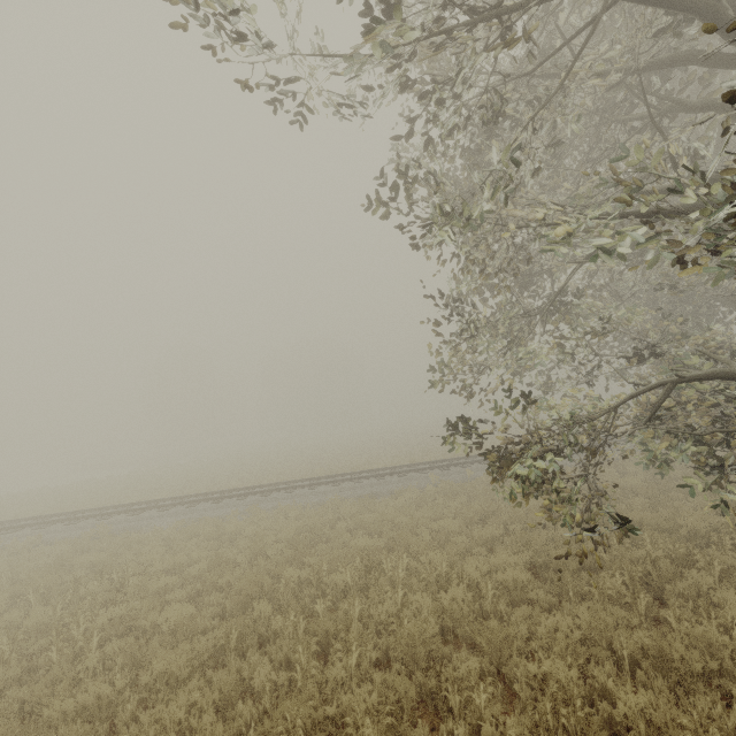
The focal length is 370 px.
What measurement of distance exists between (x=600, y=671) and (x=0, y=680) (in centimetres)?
940

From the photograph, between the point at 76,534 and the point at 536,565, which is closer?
the point at 536,565

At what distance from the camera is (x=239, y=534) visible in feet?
43.5

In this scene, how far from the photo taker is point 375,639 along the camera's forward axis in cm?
627

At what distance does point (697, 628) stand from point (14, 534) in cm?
2181

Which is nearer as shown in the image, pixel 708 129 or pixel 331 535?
pixel 708 129

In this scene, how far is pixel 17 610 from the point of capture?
8.15 m

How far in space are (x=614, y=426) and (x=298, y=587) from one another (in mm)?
7597

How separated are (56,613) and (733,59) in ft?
51.9

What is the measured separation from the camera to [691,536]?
28.4 feet

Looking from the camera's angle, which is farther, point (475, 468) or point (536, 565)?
point (475, 468)

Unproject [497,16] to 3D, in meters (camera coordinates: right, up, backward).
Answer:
(1.51, 4.09, -4.29)

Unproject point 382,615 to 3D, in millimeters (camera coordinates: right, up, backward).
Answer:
(258, -4443, -6598)

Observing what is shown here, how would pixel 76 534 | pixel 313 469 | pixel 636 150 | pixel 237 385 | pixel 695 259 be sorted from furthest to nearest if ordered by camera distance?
pixel 237 385, pixel 313 469, pixel 76 534, pixel 636 150, pixel 695 259

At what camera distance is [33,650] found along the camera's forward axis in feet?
25.0

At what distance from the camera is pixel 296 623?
634 centimetres

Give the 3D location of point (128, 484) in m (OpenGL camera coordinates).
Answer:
(-18.37, -8.94, -28.19)

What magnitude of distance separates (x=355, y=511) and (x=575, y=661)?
32.2 feet

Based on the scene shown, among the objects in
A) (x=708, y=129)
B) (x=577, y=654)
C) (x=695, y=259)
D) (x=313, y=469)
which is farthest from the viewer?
(x=313, y=469)

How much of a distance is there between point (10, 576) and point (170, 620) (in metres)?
8.17

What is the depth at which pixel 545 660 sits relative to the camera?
482 cm

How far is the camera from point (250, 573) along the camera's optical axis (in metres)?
9.02

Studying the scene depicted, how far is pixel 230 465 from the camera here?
3334 centimetres
